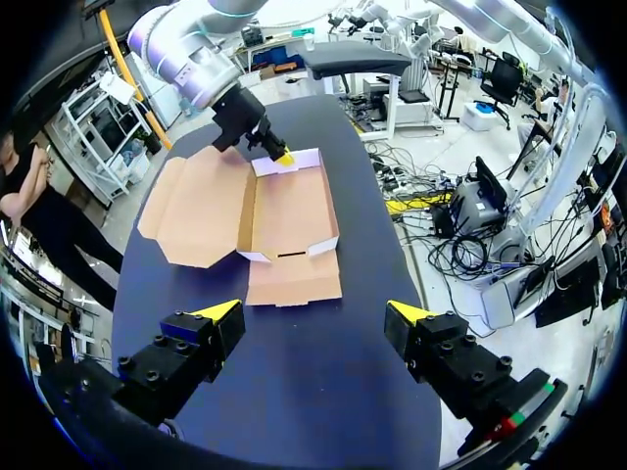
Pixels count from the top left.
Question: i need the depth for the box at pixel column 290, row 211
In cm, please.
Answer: 36 centimeters or so.

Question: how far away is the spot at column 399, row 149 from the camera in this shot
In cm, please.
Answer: 153 centimeters.

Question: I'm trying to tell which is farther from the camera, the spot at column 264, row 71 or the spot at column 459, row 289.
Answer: The spot at column 264, row 71 is deeper.

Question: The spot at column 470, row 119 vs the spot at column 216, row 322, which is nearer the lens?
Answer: the spot at column 216, row 322

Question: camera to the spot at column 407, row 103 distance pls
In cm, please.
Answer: Maybe 139 centimeters.

